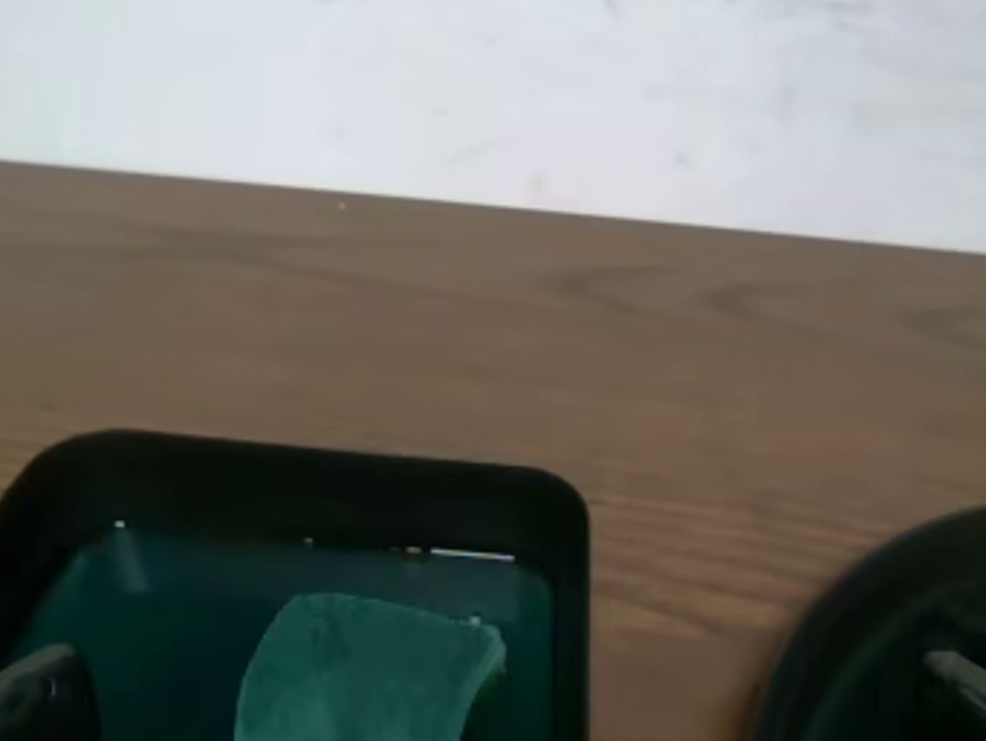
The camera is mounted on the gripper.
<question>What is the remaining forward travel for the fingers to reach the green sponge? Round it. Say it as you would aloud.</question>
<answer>Twelve centimetres.</answer>
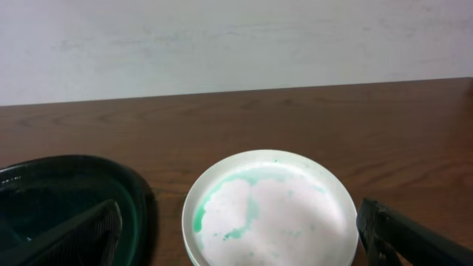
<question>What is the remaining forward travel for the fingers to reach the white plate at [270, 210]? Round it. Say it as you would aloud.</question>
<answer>Fifteen centimetres.</answer>
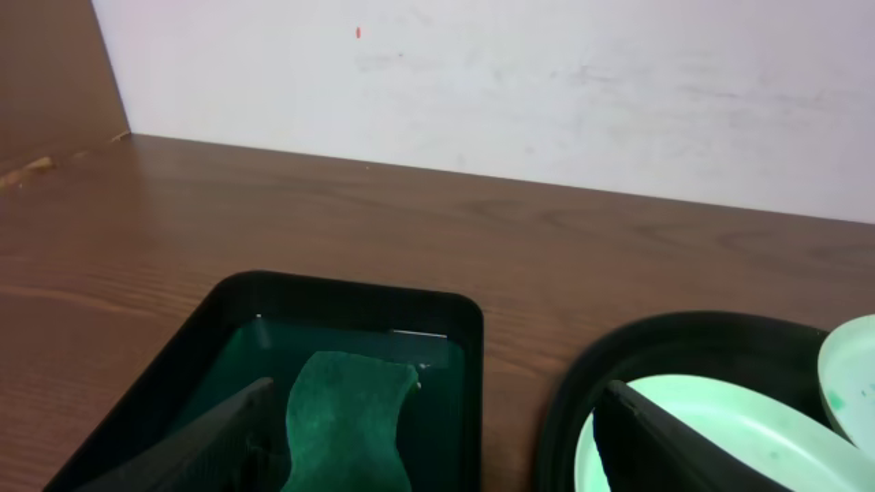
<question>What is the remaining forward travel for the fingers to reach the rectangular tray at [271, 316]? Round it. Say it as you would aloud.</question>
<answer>Twenty centimetres.</answer>
